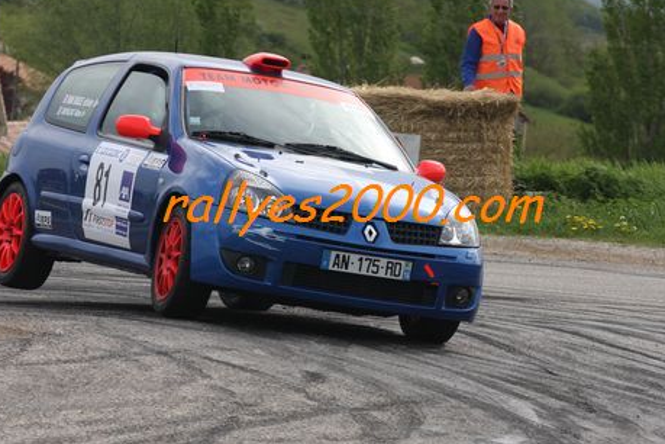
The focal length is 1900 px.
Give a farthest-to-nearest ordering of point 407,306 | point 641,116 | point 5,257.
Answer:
point 641,116
point 5,257
point 407,306

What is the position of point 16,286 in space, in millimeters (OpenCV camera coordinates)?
(-2058, 420, 12417)

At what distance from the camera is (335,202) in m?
10.2

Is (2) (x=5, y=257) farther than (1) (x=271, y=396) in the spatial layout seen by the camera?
Yes

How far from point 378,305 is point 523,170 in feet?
40.6

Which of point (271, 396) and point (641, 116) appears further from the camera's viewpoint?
point (641, 116)

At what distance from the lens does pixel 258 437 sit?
276 inches

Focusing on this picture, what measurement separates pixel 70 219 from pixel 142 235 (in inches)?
40.7

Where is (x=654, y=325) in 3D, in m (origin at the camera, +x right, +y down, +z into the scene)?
(2.05, 0.66, 12.08)

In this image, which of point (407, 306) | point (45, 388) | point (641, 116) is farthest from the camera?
point (641, 116)

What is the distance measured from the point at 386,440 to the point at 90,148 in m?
5.13

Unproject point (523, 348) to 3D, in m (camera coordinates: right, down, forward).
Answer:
(1.04, 0.69, 10.37)

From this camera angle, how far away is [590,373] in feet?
31.3

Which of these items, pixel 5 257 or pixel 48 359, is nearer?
pixel 48 359

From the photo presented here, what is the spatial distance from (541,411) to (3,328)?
2.79 metres

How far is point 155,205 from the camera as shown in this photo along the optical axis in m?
10.8

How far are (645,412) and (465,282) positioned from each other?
2383 mm

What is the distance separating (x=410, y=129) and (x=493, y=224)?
4.45ft

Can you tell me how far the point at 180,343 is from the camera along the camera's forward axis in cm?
920

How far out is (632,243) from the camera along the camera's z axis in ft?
65.0

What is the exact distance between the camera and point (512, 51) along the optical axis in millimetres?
20462

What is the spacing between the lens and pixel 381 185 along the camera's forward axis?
10.6 metres

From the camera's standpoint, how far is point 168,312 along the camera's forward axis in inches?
414
